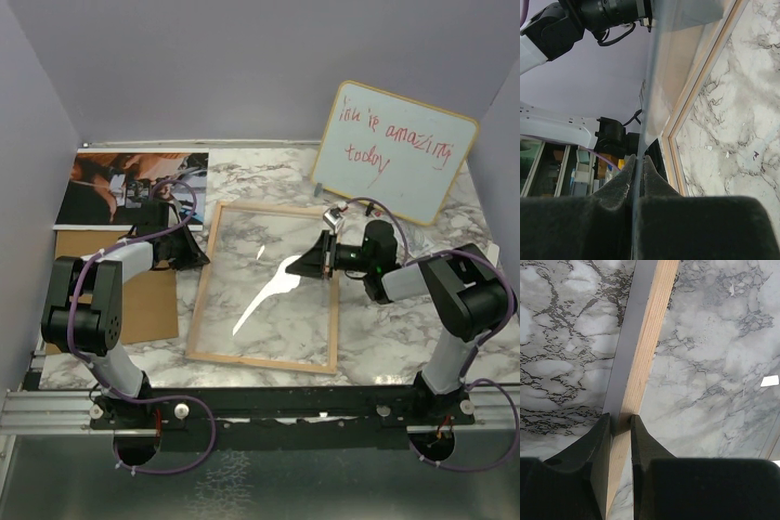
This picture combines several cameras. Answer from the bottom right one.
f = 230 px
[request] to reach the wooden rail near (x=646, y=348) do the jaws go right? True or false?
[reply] true
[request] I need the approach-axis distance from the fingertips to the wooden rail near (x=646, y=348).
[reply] approximately 2.4 centimetres
